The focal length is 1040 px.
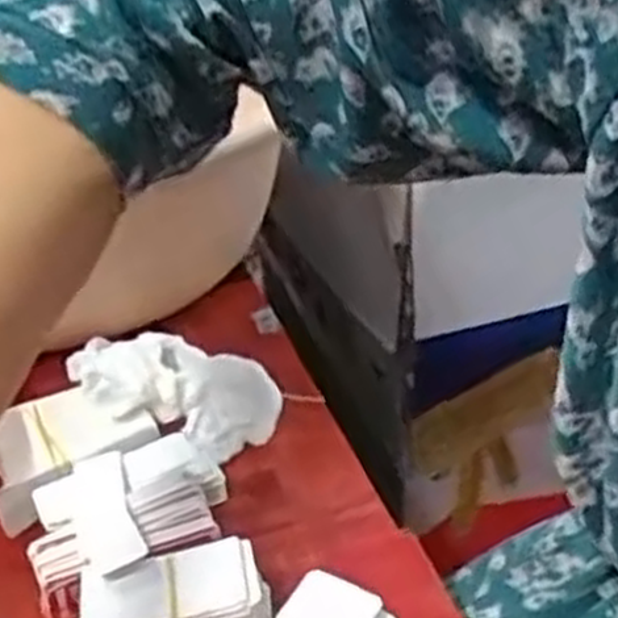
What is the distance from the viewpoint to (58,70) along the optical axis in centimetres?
28.3

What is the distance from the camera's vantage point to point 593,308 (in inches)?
10.95

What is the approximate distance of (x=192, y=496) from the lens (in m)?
0.402

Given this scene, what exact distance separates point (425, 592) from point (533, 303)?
1.271ft

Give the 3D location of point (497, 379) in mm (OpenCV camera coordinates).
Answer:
(143, 53, 772)

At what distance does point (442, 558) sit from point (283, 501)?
1.407 feet

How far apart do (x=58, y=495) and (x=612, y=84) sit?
10.83 inches

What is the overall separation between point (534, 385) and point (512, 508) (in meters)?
0.115

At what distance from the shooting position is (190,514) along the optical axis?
397mm

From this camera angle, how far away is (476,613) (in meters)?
0.426

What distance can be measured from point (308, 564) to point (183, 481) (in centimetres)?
5.9

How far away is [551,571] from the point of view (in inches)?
16.41

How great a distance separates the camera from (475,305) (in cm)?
71.5

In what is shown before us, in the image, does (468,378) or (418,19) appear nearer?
(418,19)

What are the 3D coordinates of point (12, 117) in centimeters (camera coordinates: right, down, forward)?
(-7.6, -4.9, 27.6)

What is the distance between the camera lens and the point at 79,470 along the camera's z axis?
1.400 feet

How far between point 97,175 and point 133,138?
19 mm

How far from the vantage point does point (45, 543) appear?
1.271 feet

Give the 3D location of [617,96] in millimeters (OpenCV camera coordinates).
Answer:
(72, -49, 240)
